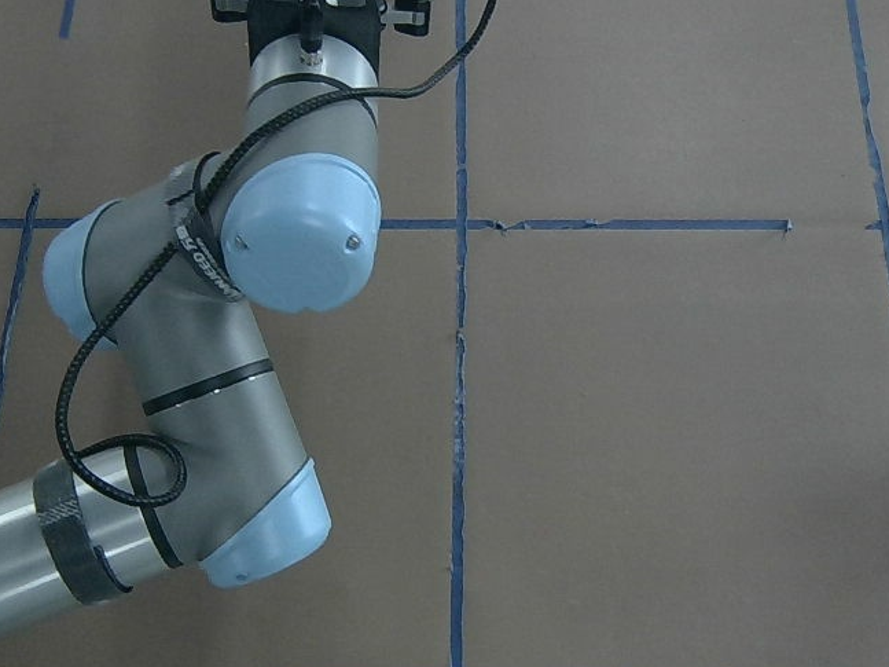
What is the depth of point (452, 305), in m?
0.86
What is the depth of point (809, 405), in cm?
83.8
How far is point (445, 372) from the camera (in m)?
0.85
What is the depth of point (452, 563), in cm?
78.8
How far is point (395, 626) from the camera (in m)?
0.77
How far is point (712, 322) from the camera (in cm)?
86.4
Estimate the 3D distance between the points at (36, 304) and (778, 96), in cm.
72.7
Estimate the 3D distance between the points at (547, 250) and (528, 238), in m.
0.02
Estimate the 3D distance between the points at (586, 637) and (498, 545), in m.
0.10
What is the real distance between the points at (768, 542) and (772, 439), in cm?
8.9
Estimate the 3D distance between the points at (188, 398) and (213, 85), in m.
0.53
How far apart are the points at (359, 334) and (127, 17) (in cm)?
42.4
